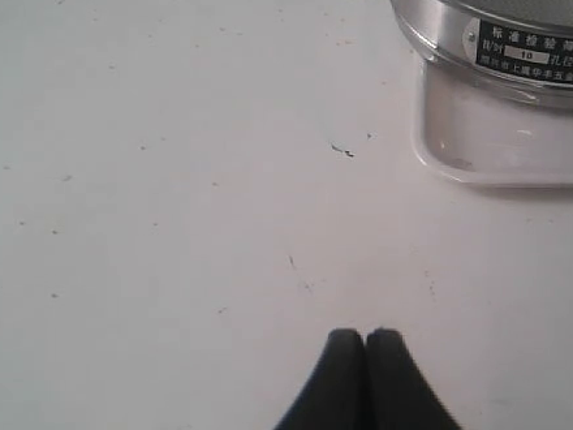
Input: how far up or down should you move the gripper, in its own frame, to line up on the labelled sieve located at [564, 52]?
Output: 4.3 cm up
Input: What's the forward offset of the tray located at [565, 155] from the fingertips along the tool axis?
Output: 18.8 cm
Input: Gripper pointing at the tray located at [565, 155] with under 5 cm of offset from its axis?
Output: no
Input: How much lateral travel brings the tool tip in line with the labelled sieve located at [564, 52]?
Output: 7.2 cm to the right
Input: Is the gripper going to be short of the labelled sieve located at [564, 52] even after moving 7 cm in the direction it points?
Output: yes
